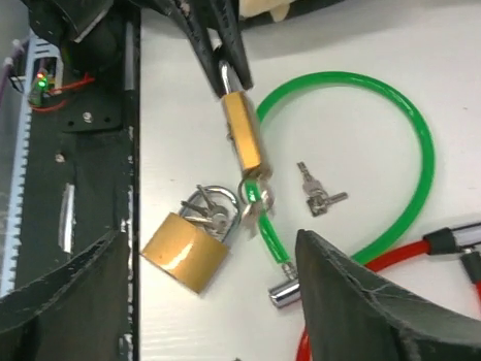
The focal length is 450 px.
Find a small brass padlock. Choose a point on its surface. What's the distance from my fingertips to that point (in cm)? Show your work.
Where the fingertips would meet: at (211, 239), depth ≈ 15.0 cm
Small brass padlock: at (187, 250), depth ≈ 40.9 cm
Forward = object depth − fingertip depth = 40.9 − 15.0 = 25.9 cm
Right of the fingertips ≈ -2.5 cm
Down from the fingertips ≈ 3.9 cm
Distance = √(forward² + right² + down²) = √(25.9² + (-2.5)² + 3.9²) = 26.3 cm
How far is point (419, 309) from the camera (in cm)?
8.3
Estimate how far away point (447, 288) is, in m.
0.396
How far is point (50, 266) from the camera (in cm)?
42.6
